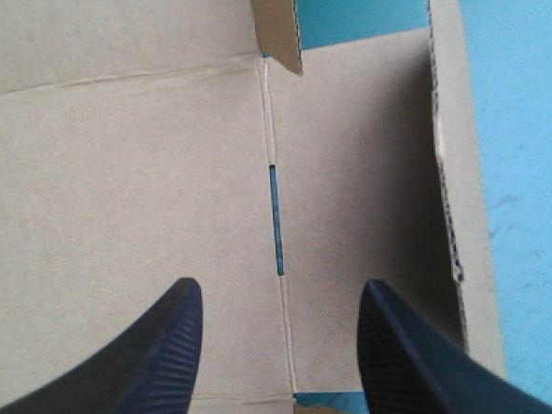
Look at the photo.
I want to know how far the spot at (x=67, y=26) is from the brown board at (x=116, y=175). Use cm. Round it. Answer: 9 cm
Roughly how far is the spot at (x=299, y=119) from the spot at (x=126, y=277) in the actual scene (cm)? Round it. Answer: 13 cm
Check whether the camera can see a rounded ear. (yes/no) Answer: no
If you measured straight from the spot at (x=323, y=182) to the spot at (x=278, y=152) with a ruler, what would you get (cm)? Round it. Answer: 3 cm
